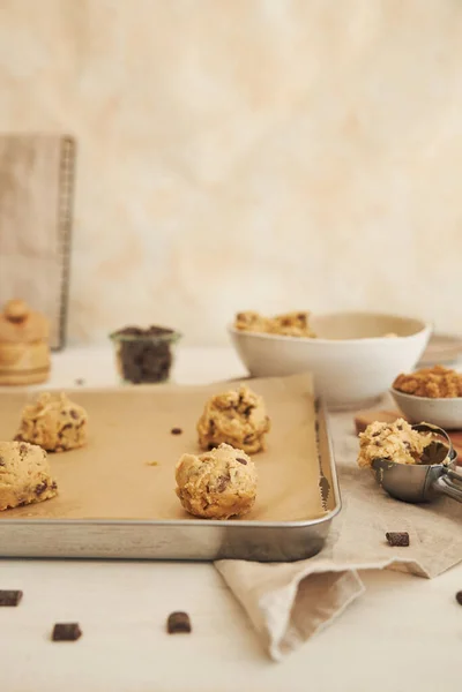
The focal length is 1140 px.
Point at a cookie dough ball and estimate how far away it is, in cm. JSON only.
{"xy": [216, 483], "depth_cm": 86.4}
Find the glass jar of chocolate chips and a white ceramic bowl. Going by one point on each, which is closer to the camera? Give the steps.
Glass jar of chocolate chips: pixel (144, 353), depth ≈ 127.2 cm
White ceramic bowl: pixel (340, 354), depth ≈ 113.9 cm
Compare the depths: 113.9 < 127.2
Answer: white ceramic bowl
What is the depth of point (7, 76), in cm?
152.1
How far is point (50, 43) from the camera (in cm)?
150.8
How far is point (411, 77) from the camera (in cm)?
149.8
